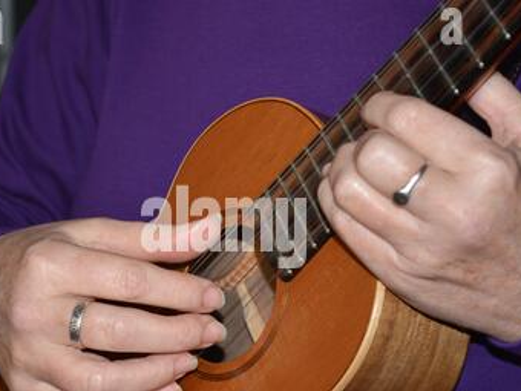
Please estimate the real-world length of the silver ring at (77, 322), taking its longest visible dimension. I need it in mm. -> approximately 19 mm
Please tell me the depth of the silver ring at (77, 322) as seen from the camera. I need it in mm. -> approximately 659 mm
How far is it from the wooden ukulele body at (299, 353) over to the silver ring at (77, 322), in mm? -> approximately 105 mm
